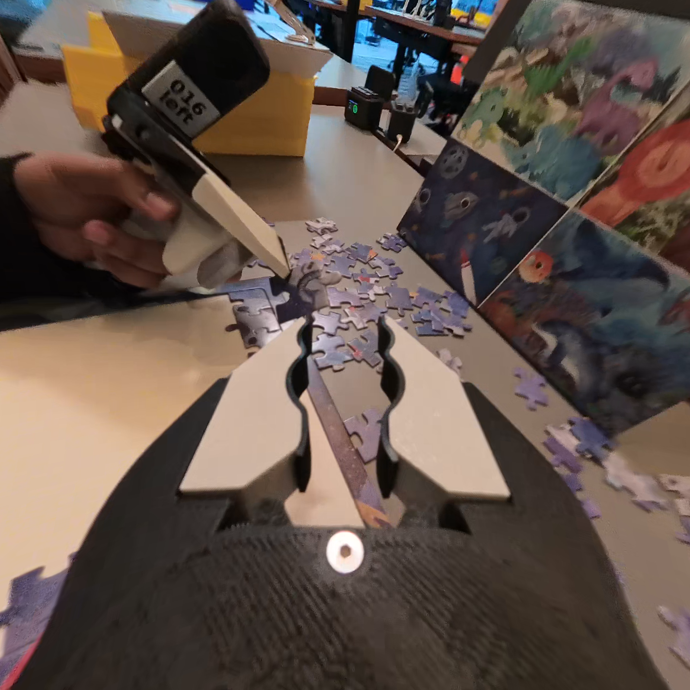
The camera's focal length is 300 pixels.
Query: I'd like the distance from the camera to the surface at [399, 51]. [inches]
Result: 98.4 in.
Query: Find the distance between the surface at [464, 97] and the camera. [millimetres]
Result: Roughly 2239 mm from the viewpoint.
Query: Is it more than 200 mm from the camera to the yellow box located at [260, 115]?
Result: Yes.
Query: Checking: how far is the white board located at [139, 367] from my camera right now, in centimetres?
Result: Its depth is about 20.9 cm.
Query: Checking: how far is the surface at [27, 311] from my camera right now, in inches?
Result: Estimated at 8.8 in.
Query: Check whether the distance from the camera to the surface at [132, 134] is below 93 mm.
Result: No.
